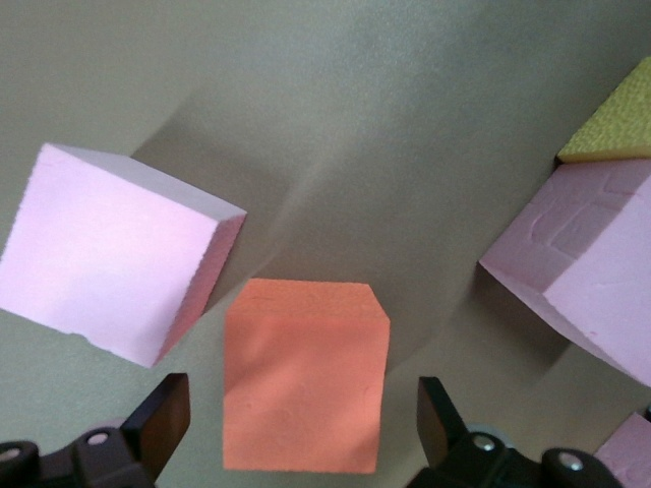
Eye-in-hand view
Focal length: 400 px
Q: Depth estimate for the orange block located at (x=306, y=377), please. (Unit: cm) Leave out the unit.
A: 14.4
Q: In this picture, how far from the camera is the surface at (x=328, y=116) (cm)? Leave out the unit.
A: 18.7
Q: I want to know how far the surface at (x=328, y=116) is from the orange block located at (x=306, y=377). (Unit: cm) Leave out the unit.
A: 11.8
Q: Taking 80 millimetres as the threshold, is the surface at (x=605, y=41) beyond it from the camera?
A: Yes.
